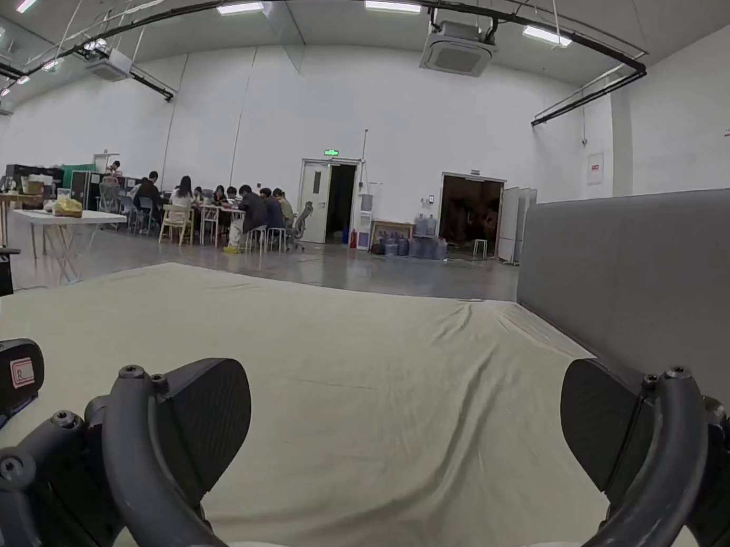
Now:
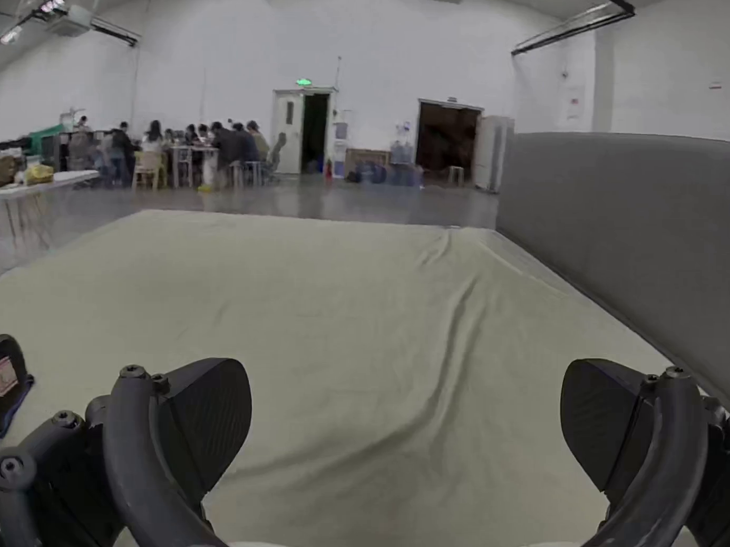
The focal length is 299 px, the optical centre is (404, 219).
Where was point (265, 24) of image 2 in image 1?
[296, 94]
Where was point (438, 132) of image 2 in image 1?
[462, 205]
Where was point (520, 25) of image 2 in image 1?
[538, 96]
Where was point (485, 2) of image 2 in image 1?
[504, 75]
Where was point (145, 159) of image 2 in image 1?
[174, 213]
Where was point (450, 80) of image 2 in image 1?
[472, 152]
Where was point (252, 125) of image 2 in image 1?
[279, 191]
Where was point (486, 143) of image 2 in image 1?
[509, 215]
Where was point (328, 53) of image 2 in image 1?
[355, 126]
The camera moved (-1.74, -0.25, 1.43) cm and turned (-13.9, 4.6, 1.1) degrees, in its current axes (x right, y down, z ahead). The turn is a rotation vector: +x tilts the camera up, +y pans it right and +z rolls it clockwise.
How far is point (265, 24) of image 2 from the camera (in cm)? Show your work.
Match in image 1: (296, 94)
Lens distortion: too large to triangulate
Depth ≈ 580.0 cm
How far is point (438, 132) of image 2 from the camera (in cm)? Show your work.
Match in image 1: (462, 205)
Lens distortion: small
With the camera's turn undone = (462, 205) rotated by (13.9, -4.6, -1.1) degrees = (438, 130)
Disparity in y = 130 − 132 = -2 px, too small to triangulate
Depth ≈ 757.8 cm
